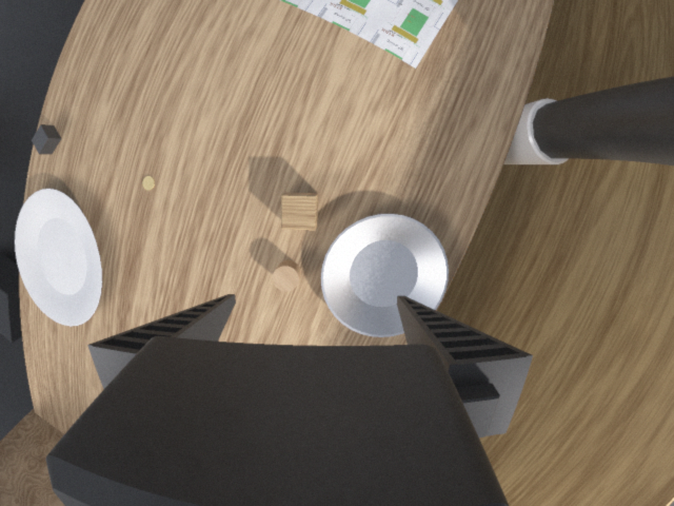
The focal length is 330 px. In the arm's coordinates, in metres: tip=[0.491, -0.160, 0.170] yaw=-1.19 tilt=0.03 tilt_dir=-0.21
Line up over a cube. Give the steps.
Cube: at (299, 211)
Spot straight below the gripper: (325, 218)
Offset right in the image: about -0.028 m
Offset up in the image: about 0.012 m
Image right, in the arm's axes = (cos(yaw), sin(yaw)) = (cos(-1.19), sin(-1.19)) = (0.372, -0.928)
Image up, in the arm's axes = (-sin(yaw), cos(yaw)) = (0.928, 0.372)
Move = offset right * image right + offset up * image up = -0.028 * (0.372, -0.928) + 0.012 * (0.928, 0.372) = (0.001, 0.030) m
New position = tip + move = (0.491, -0.160) + (0.001, 0.030) = (0.492, -0.130) m
Distance to move = sqrt(0.001^2 + 0.030^2) = 0.030 m
Lined up before moving (within 0.02 m)? 0.030 >= 0.02, so no
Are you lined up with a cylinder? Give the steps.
Cylinder: at (286, 275)
Spot straight below the gripper: (325, 218)
Offset right in the image: about -0.046 m
Offset up in the image: about -0.063 m
Image right, in the arm's axes = (cos(yaw), sin(yaw)) = (cos(-1.19), sin(-1.19)) = (0.372, -0.928)
Image up, in the arm's axes = (-sin(yaw), cos(yaw)) = (0.928, 0.372)
Move = offset right * image right + offset up * image up = -0.046 * (0.372, -0.928) + (-0.063) * (0.928, 0.372) = (-0.076, 0.019) m
New position = tip + move = (0.491, -0.160) + (-0.076, 0.019) = (0.415, -0.141) m
Distance to move = sqrt((-0.076)^2 + 0.019^2) = 0.078 m
Lined up (within 0.02 m)? 0.078 >= 0.02, so no
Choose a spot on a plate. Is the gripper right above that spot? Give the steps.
Plate: at (382, 272)
Spot straight below the gripper: (325, 218)
Offset right in the image: about 0.070 m
Offset up in the image: about -0.068 m
Image right, in the arm's axes = (cos(yaw), sin(yaw)) = (cos(-1.19), sin(-1.19)) = (0.372, -0.928)
Image up, in the arm's axes = (-sin(yaw), cos(yaw)) = (0.928, 0.372)
Move = offset right * image right + offset up * image up = 0.070 * (0.372, -0.928) + (-0.068) * (0.928, 0.372) = (-0.037, -0.090) m
New position = tip + move = (0.491, -0.160) + (-0.037, -0.090) = (0.454, -0.250) m
Distance to move = sqrt((-0.037)^2 + (-0.090)^2) = 0.097 m
Lined up (within 0.02 m)? 0.097 >= 0.02, so no
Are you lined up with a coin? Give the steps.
Coin: at (149, 182)
Spot straight below the gripper: (325, 218)
Offset right in the image: about -0.233 m
Offset up in the image: about 0.052 m
Image right, in the arm's axes = (cos(yaw), sin(yaw)) = (cos(-1.19), sin(-1.19)) = (0.372, -0.928)
Image up, in the arm's axes = (-sin(yaw), cos(yaw)) = (0.928, 0.372)
Move = offset right * image right + offset up * image up = -0.233 * (0.372, -0.928) + 0.052 * (0.928, 0.372) = (-0.038, 0.236) m
New position = tip + move = (0.491, -0.160) + (-0.038, 0.236) = (0.453, 0.076) m
Distance to move = sqrt((-0.038)^2 + 0.236^2) = 0.239 m
Lined up (within 0.02 m)? 0.239 >= 0.02, so no
